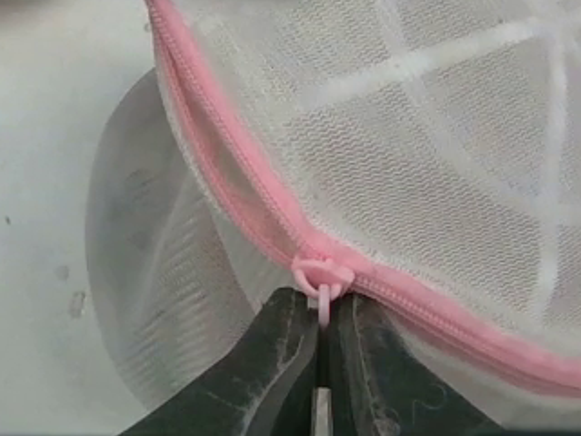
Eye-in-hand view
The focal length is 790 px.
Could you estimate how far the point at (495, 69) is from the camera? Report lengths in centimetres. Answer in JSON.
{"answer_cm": 16.3}

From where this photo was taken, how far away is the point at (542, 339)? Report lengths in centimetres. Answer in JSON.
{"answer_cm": 14.9}

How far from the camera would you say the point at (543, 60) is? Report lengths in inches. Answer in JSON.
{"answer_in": 6.7}

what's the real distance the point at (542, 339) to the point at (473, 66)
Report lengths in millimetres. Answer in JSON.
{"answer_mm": 57}

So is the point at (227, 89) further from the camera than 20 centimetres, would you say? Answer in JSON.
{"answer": false}

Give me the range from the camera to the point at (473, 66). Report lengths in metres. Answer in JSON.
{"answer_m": 0.161}

